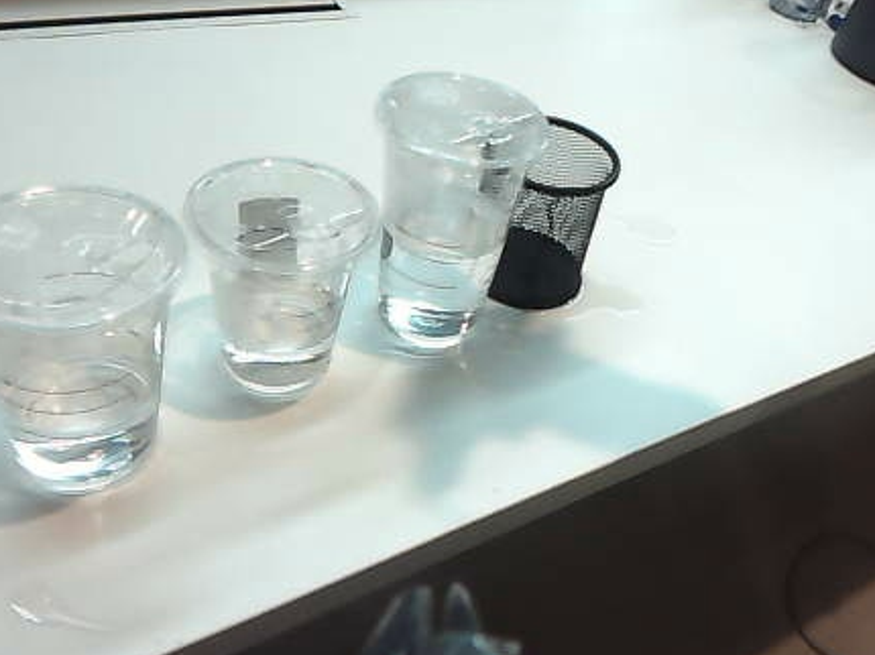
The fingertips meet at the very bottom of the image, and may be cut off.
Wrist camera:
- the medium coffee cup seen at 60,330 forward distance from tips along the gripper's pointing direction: 0.241 m.
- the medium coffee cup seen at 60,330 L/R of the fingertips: Left.
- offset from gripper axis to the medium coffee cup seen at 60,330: 0.177 m to the left, then 0.124 m down.
